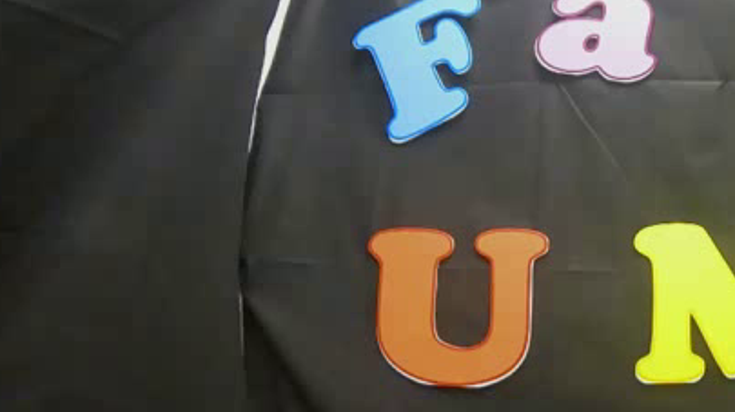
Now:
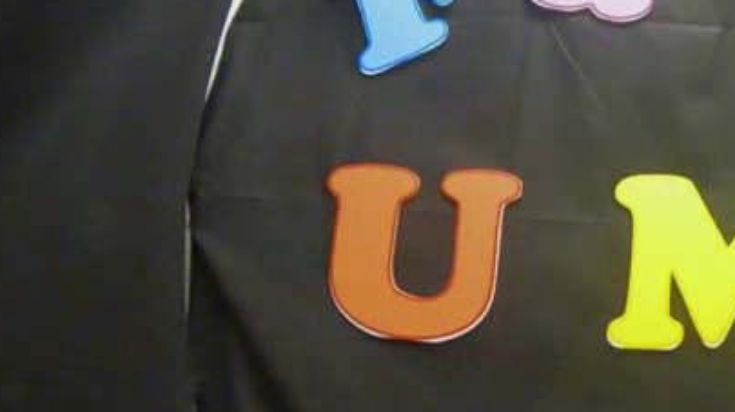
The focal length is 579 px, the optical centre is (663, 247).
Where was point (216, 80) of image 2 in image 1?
[253, 152]
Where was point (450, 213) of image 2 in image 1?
[485, 269]
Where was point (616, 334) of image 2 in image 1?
[643, 372]
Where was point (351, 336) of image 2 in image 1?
[400, 385]
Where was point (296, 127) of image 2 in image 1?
[333, 195]
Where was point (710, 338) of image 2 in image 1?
[730, 370]
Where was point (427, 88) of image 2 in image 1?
[453, 153]
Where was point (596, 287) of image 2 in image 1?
[622, 330]
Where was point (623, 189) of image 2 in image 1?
[641, 239]
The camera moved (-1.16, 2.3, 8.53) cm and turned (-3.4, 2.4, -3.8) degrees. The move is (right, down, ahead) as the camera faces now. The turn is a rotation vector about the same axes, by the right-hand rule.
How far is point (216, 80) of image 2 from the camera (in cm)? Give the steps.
Same point in image 1: (253, 152)
Lens distortion: too large to triangulate
Estimated depth: about 79.8 cm
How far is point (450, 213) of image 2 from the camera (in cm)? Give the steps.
Same point in image 1: (485, 269)
Lens distortion: too large to triangulate
Estimated depth: about 85.9 cm
